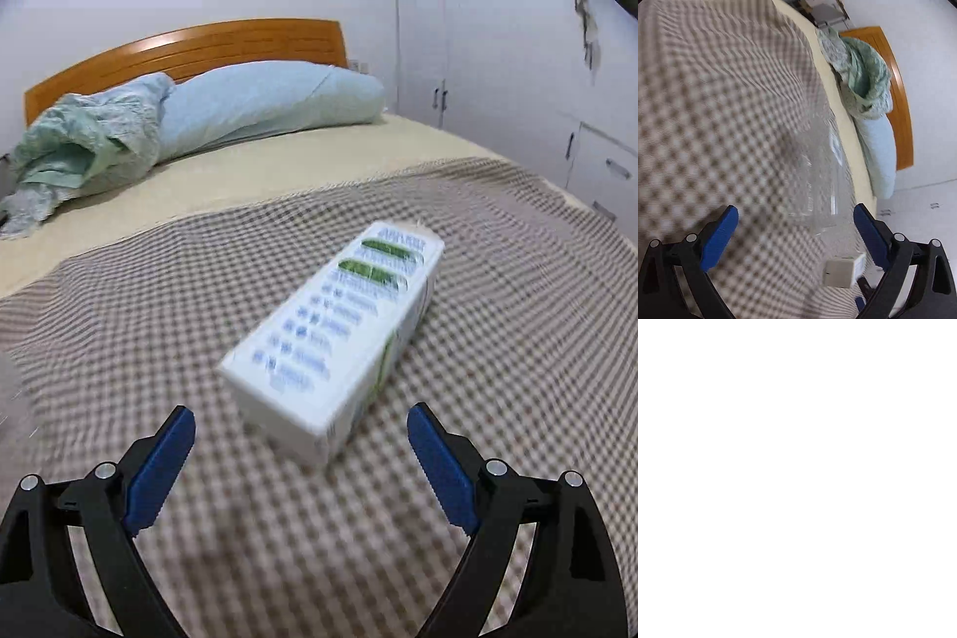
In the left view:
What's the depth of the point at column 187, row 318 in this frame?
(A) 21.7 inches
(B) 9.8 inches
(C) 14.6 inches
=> (B)
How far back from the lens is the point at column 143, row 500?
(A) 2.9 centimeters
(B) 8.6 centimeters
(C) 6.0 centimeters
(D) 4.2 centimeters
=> (C)
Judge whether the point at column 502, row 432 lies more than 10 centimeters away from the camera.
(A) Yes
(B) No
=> (A)
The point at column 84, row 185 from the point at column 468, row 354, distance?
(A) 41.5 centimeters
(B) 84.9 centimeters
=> (B)
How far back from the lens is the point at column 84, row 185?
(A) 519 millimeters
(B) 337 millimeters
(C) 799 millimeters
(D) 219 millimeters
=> (A)
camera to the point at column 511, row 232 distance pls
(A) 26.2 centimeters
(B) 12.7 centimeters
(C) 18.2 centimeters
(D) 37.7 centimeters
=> (D)
